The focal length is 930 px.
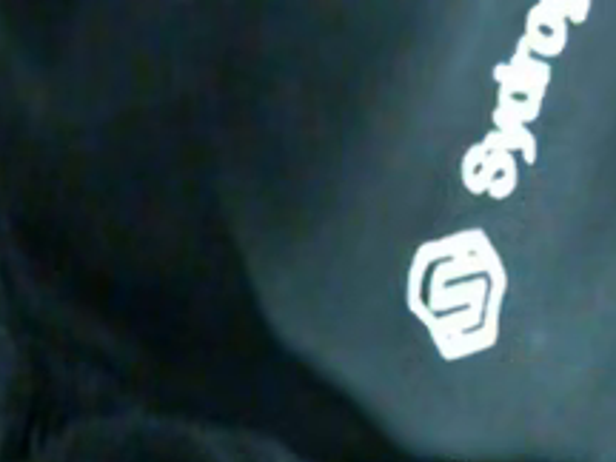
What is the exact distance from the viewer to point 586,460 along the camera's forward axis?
0.199 metres

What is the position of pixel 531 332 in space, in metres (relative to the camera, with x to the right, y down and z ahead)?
(0.043, 0.020, 0.190)

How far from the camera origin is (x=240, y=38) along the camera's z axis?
6.49 inches

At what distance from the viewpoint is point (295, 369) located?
0.170m

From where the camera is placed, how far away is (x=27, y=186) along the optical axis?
15.4 centimetres

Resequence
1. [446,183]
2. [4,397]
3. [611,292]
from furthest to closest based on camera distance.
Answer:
[611,292] → [446,183] → [4,397]

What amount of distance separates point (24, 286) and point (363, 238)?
61 millimetres

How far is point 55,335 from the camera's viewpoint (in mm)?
155

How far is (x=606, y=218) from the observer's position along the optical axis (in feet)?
0.650

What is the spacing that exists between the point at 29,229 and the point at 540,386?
0.106 m

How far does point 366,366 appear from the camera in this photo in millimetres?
175

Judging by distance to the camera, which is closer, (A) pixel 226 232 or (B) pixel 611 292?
(A) pixel 226 232

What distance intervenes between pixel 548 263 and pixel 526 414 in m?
0.030

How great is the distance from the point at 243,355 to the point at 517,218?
0.061 metres

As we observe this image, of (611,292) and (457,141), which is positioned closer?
(457,141)

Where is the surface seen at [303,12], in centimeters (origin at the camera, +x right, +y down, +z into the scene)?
(-0.2, -3.7, 16.7)

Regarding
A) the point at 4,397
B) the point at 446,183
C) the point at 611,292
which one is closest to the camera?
the point at 4,397

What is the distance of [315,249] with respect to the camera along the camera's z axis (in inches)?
6.62

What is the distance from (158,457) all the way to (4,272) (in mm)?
41

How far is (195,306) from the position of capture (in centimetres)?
16.3

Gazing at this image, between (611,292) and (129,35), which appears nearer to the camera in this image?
(129,35)

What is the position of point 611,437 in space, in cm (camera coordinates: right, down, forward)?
(6.3, 4.4, 20.2)

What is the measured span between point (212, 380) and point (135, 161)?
0.041 metres
